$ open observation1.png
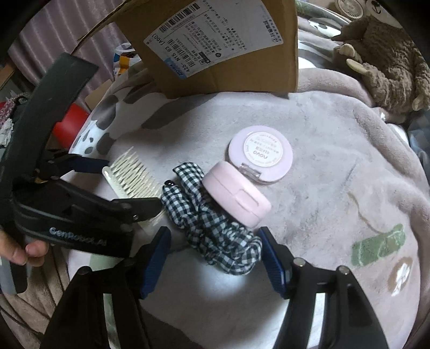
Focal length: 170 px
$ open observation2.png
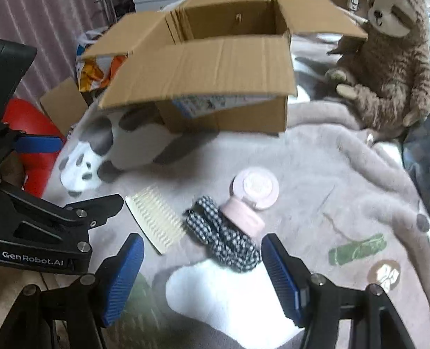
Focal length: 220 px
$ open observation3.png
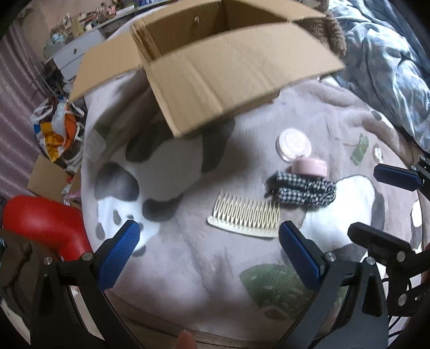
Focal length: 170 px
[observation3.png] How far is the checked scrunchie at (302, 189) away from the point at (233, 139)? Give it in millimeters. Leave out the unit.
125
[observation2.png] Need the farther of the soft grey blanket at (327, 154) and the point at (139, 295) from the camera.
soft grey blanket at (327, 154)
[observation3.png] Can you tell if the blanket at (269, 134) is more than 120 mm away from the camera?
yes
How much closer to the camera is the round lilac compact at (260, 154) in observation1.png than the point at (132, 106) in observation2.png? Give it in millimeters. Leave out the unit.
215
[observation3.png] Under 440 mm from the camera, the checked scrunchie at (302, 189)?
yes
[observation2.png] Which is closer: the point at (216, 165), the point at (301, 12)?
point at (301, 12)
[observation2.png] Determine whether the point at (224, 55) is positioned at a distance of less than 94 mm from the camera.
no
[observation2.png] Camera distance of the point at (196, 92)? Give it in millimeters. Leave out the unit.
142
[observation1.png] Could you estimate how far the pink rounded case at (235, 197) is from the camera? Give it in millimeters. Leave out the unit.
95
